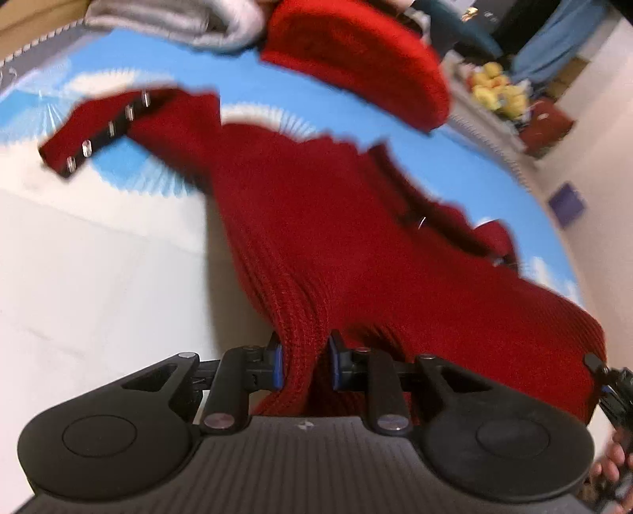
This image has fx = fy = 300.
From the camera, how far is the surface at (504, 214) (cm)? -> Looks like 76.9 cm.
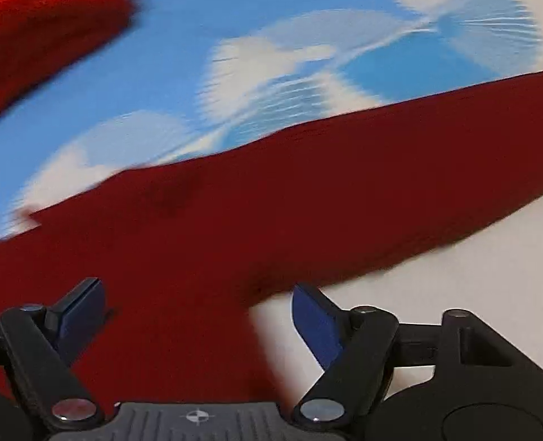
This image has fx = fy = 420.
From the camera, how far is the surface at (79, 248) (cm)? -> Looks like 36.0 cm.
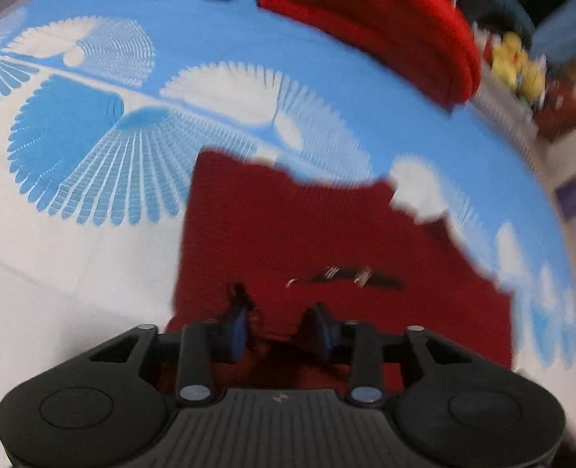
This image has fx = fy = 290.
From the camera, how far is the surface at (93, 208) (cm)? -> Looks like 19.4 cm.
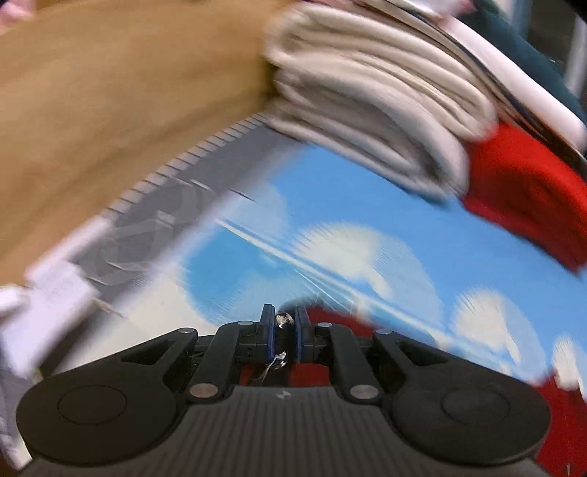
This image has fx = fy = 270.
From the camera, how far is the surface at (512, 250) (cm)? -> Looks like 53.0 cm.
